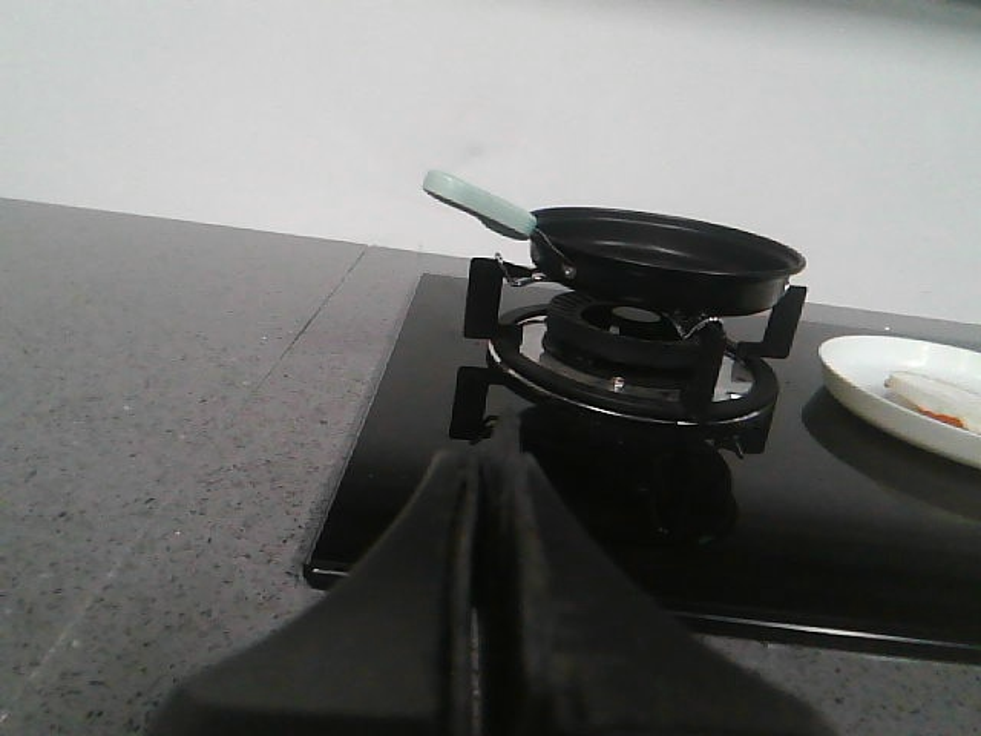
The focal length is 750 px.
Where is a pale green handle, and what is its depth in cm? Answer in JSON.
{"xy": [506, 218], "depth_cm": 37.0}
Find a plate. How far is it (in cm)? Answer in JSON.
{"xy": [856, 361], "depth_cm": 49.7}
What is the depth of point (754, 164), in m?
0.707
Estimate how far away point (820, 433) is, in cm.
41.8
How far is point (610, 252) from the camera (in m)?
0.501
